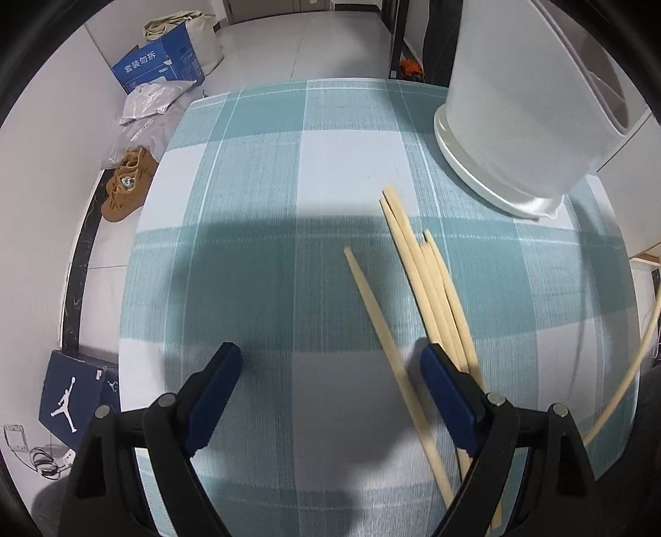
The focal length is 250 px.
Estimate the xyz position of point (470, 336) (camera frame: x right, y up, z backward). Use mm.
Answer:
(71, -27, -114)

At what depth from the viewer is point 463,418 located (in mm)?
67

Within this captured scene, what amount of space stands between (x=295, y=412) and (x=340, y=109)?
201mm

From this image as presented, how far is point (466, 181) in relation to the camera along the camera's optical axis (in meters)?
0.133

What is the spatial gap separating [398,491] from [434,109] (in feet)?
0.868

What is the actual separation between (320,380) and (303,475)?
0.170 feet

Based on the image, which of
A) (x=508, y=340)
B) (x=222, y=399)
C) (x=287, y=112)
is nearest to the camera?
(x=222, y=399)

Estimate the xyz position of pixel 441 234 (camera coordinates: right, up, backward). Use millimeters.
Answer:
(62, 27, -132)

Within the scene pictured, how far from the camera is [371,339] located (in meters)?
0.118

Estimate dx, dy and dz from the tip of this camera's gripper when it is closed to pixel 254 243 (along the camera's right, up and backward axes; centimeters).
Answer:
(-4.0, 5.6, -0.2)

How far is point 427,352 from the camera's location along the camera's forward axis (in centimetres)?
10.2

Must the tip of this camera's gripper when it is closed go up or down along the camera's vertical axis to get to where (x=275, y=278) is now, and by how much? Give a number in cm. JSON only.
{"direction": "up", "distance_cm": 3.7}

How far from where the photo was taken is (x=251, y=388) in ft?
0.366

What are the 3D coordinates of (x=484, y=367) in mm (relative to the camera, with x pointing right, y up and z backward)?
(81, -44, -111)

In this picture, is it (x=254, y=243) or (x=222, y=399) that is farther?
(x=254, y=243)

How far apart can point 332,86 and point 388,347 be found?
0.680ft

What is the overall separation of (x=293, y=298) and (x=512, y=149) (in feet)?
0.448

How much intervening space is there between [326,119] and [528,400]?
0.748ft

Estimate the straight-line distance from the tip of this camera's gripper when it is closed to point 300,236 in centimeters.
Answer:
6.1

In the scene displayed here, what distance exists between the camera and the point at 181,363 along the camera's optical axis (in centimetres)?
11.4

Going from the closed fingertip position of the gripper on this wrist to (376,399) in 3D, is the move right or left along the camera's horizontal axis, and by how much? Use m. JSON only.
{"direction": "right", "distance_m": 0.022}

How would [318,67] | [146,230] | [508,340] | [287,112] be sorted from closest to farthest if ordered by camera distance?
[508,340] < [146,230] < [287,112] < [318,67]

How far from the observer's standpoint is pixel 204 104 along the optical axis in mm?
173

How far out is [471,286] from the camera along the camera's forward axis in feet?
0.404

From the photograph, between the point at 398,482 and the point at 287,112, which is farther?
the point at 287,112

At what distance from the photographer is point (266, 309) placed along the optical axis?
12.2 centimetres
